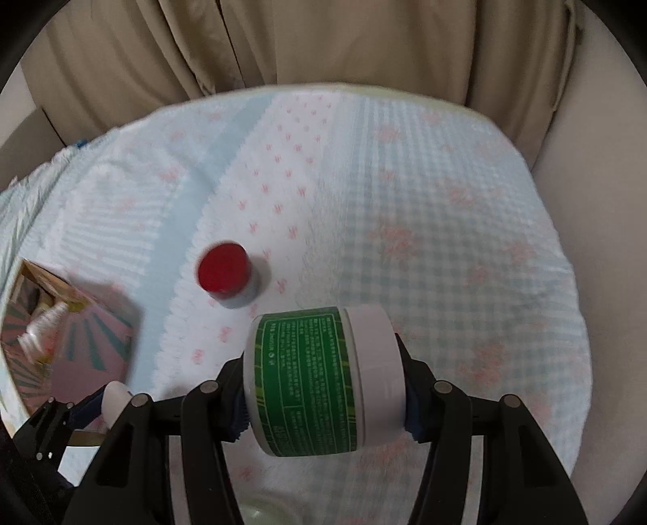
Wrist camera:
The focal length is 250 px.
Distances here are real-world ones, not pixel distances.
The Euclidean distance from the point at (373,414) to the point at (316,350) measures 31 mm.
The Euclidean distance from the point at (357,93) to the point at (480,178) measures 302 mm.
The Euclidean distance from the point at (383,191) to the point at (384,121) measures 173 mm.
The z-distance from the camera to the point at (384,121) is 340 mm.
